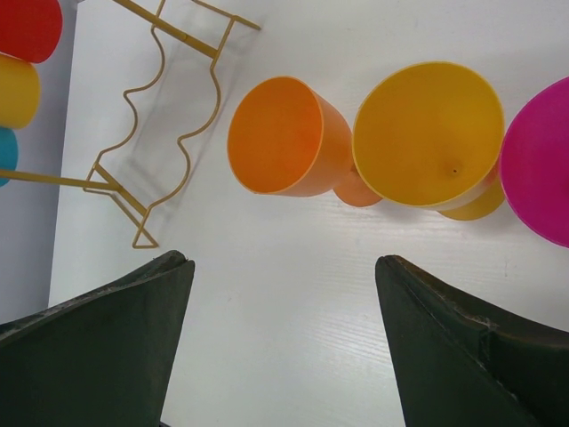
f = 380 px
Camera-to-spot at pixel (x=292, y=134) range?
approx. 32.3 cm
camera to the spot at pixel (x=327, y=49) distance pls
approx. 43.9 cm
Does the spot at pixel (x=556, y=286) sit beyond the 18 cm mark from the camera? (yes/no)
yes
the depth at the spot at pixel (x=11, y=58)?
approx. 37.3 cm
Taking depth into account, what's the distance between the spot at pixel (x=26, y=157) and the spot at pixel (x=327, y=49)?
approx. 63.5 cm
